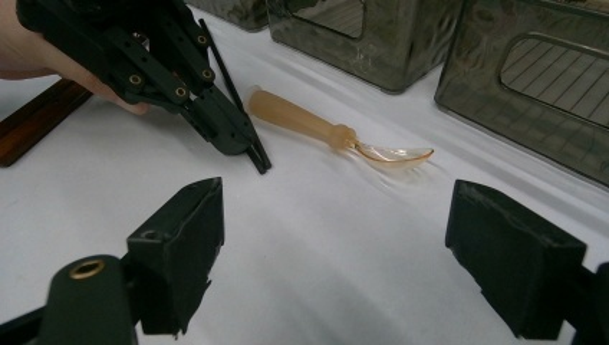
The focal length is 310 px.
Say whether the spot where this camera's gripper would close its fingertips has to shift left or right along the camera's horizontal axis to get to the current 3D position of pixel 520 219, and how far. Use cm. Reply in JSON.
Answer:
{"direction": "right", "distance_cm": 3.9}

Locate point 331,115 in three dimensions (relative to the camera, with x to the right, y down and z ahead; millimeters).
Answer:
(19, -40, 219)

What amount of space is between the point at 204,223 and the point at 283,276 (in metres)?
0.07

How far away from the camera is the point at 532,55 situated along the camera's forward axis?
0.25 m

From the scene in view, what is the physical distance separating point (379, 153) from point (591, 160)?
4.24 inches

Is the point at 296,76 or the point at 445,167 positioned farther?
the point at 296,76

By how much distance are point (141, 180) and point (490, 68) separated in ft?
0.71

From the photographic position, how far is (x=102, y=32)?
153 mm

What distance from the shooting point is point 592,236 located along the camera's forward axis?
0.486ft

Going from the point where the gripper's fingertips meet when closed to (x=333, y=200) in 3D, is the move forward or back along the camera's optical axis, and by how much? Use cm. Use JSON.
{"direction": "forward", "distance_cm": 5.9}

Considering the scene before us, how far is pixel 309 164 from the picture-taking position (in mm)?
190

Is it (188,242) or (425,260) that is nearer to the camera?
(188,242)

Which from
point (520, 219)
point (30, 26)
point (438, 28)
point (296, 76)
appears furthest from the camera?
point (296, 76)

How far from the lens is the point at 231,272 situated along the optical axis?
0.15 metres

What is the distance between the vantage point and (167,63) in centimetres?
18.6

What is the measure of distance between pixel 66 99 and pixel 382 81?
0.805ft

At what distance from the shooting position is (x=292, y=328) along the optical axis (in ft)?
0.43

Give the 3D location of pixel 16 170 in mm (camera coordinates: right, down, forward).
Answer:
(-192, -1, 207)

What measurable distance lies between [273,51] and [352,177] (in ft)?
0.55

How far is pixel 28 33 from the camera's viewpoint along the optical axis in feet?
0.51

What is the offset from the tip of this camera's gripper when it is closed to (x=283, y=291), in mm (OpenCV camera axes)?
(-18, 47, 28)

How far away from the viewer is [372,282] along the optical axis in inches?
5.53

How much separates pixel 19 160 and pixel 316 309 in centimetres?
22.7

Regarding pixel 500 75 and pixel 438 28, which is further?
pixel 438 28

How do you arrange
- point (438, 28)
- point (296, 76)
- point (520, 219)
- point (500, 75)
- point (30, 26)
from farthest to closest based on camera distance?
1. point (296, 76)
2. point (438, 28)
3. point (500, 75)
4. point (30, 26)
5. point (520, 219)

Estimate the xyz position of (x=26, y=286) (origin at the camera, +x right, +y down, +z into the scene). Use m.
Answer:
(-0.135, 0.055, 0.151)

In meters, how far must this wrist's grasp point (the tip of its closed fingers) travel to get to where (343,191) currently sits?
0.06
